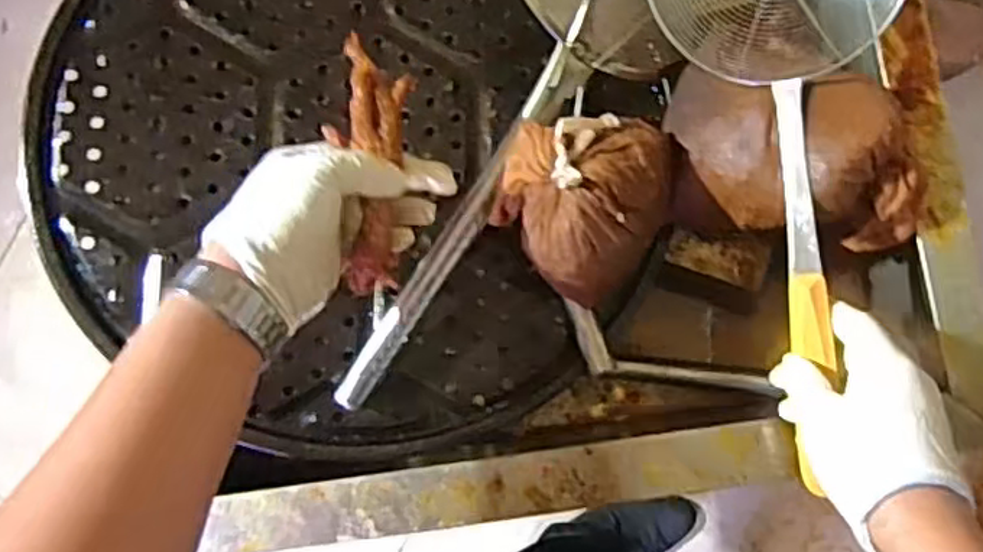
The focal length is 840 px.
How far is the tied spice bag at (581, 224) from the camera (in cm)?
55.7
